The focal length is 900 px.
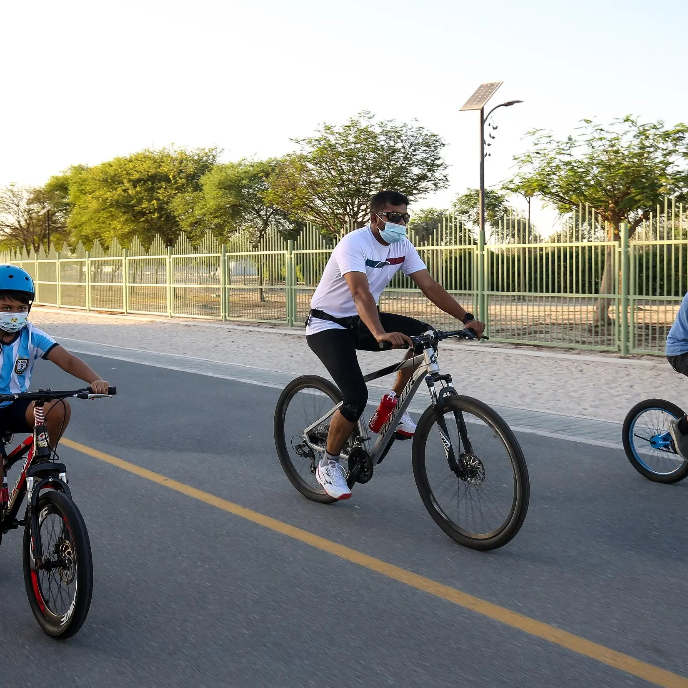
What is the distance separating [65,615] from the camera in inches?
141

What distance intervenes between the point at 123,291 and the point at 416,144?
1199 cm

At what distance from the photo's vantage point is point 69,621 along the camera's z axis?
3525 millimetres

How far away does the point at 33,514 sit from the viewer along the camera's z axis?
12.2 ft

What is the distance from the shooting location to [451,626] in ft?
12.2

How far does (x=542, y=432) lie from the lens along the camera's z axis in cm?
835

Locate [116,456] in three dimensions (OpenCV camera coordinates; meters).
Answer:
(-1.83, 0.91, 7.29)

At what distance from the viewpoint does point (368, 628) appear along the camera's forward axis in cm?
371

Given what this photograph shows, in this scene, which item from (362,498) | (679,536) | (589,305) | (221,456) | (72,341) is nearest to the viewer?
(679,536)

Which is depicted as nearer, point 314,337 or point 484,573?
point 484,573

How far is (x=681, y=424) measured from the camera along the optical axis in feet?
19.3

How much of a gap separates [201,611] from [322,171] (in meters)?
29.9

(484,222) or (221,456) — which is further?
(484,222)

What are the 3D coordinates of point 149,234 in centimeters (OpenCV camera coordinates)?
(-1172, -659, 5456)

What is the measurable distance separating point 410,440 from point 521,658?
4.54m

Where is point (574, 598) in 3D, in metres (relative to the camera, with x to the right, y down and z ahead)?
(1.03, 1.14, 4.05)

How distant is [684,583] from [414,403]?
594 cm

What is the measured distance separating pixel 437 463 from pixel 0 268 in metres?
2.42

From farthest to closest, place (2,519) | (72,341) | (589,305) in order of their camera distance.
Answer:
1. (72,341)
2. (589,305)
3. (2,519)

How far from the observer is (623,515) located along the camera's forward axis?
5457mm

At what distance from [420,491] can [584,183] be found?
1655 centimetres

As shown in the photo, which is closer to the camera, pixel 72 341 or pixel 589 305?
pixel 589 305

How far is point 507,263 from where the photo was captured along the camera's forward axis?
17.1 m
